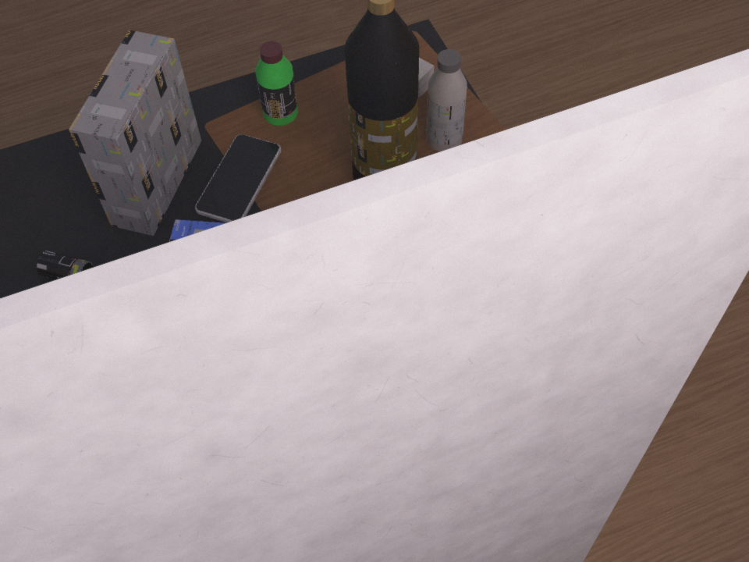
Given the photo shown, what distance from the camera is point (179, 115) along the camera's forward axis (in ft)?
4.116

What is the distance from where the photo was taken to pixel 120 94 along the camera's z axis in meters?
1.135

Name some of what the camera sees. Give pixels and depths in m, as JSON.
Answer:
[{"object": "bottle", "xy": [381, 90], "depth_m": 1.110}]

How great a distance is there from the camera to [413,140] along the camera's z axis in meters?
1.219

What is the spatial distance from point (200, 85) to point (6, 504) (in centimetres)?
205.3

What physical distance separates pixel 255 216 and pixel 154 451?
0.246 m

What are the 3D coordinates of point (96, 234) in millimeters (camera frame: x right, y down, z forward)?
(-371, -62, 1265)

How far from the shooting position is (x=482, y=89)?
258.1 cm

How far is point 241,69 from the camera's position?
2.643 m

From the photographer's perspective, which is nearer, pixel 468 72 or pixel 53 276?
pixel 53 276

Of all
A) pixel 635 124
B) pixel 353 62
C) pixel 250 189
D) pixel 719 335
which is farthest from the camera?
pixel 719 335

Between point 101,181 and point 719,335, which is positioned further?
point 719,335

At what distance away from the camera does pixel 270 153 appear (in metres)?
1.321

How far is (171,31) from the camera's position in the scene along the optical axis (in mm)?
2730

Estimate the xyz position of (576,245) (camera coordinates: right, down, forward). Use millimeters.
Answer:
(153, -27, 718)

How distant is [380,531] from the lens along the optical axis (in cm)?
109.8

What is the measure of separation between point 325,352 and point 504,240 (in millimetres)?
155

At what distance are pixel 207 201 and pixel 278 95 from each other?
0.178 meters
